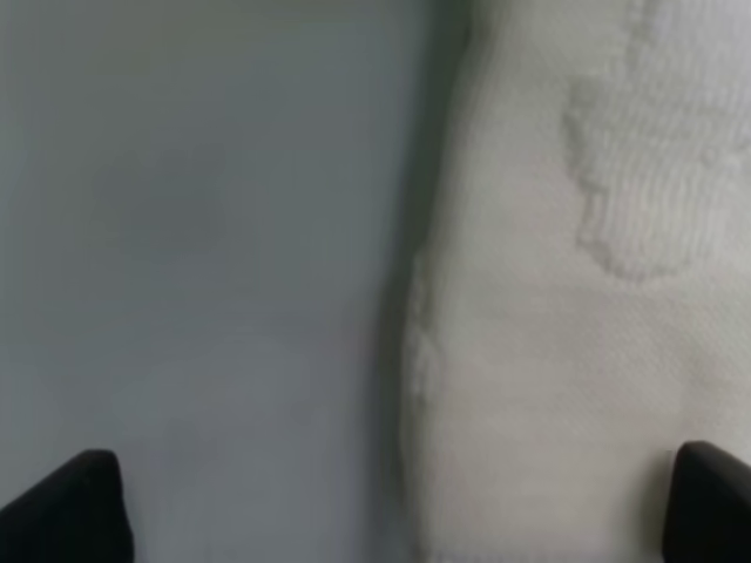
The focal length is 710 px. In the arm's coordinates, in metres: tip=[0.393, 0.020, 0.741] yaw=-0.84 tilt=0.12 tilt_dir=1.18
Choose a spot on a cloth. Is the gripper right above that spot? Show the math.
Cloth: pixel (580, 317)
Going straight down, the gripper lands at: (392, 459)
Error right in the picture ≈ 0.030 m
Error up in the picture ≈ 0.026 m
Picture right, in the arm's axes = (cos(yaw), sin(yaw)) = (cos(-0.84), sin(-0.84)) = (0.667, -0.745)
Picture up, in the arm's axes = (-sin(yaw), cos(yaw)) = (0.745, 0.667)
Move = error right · picture right + error up · picture up = 0.030 · (0.667, -0.745) + 0.026 · (0.745, 0.667) = (0.039, -0.005) m
Target = tip + move = (0.393, 0.020) + (0.039, -0.005) = (0.432, 0.015) m
Length of the move = √(0.039² + (-0.005)²) = 0.039 m
Lined up (within 0.02 m)? 0.039 ≥ 0.02, so no
